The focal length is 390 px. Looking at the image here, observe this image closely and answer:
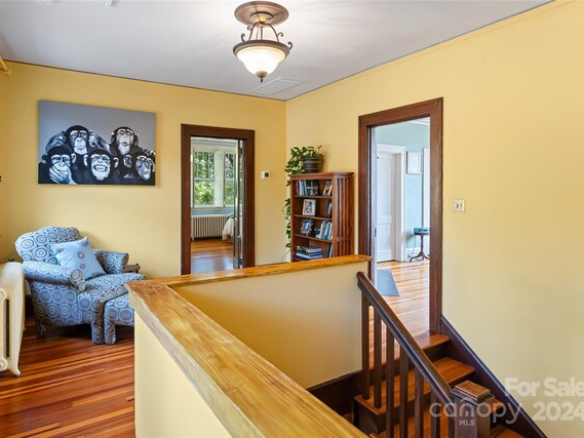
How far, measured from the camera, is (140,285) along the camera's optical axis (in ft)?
6.59

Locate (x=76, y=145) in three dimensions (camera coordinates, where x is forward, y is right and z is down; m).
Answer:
(4.25, -2.40, -0.82)

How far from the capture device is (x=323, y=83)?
15.9 ft

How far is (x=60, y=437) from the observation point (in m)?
2.16

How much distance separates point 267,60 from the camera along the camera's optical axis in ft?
8.47

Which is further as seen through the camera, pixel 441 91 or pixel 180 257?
pixel 180 257

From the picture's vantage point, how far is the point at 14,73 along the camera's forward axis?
3959 mm

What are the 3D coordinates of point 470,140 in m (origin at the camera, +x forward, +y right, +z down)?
(3.34, 1.52, -0.67)

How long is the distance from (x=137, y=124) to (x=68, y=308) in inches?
88.5

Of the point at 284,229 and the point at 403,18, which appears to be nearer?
the point at 403,18

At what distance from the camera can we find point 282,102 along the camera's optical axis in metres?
5.73

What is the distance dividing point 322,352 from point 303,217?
108 inches

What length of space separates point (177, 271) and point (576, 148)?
4.26m

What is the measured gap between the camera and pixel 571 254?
2.74m

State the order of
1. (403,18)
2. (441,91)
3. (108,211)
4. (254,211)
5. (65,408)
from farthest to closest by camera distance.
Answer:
(254,211), (108,211), (441,91), (403,18), (65,408)

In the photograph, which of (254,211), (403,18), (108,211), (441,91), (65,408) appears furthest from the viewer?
(254,211)

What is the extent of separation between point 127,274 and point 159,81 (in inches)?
92.1

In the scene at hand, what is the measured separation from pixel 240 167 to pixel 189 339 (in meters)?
4.45

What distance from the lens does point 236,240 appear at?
5.64 m

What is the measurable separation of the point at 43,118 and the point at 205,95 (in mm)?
1891

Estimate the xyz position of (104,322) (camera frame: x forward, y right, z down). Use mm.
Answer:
(3456, -1694, 935)

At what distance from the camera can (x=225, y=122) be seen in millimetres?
5237

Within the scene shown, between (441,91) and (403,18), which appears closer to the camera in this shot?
(403,18)
